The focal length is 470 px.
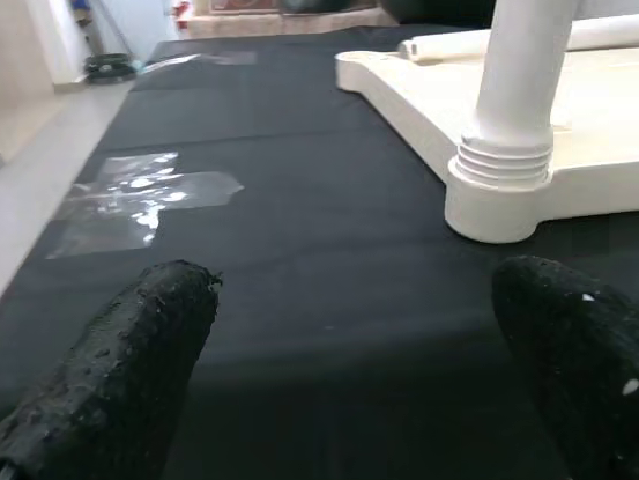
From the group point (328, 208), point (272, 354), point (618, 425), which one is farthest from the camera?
point (328, 208)

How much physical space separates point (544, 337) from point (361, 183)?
10.42 inches

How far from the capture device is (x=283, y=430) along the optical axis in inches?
7.69

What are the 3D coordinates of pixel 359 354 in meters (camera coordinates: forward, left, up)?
(0.202, -0.017, -0.050)

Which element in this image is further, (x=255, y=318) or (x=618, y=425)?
(x=255, y=318)

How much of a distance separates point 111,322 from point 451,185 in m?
0.23

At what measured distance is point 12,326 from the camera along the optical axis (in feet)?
0.71

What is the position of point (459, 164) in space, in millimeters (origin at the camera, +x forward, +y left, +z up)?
(255, -76, 41)

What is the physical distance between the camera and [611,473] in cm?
6.4

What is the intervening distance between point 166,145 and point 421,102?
22.0 cm

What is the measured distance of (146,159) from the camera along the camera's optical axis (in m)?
0.38

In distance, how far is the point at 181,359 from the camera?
8.2 centimetres

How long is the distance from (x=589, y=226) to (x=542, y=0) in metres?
0.14

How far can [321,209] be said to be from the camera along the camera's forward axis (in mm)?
306

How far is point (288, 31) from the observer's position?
1.18 m

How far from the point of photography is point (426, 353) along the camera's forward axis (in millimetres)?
203
